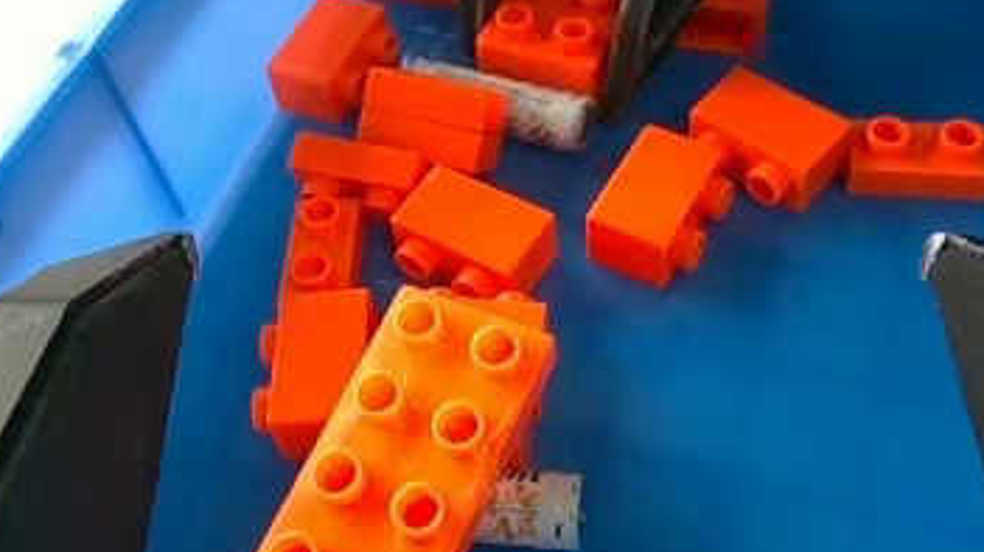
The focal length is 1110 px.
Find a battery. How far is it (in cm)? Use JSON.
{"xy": [517, 110], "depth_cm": 25.0}
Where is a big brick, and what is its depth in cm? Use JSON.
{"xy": [396, 480], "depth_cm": 17.9}
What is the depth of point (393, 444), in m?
0.182
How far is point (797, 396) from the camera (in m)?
0.209
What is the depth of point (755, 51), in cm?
26.5
